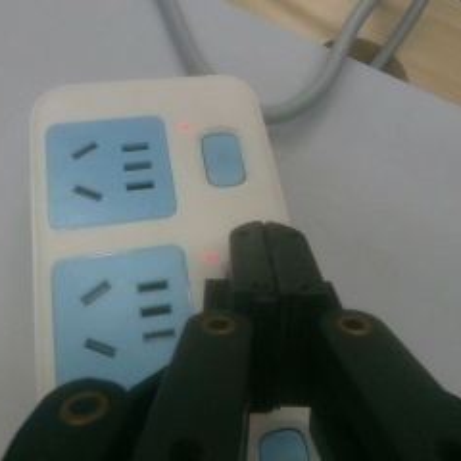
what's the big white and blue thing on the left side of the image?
It's a power strip.
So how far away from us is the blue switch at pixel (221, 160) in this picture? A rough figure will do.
12 cm
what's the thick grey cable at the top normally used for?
carrying electricity
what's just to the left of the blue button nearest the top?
a small red light
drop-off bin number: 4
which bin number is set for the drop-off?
The drop-off bin number is 4.
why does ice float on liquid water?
Ice floats because it is less dense than liquid water.
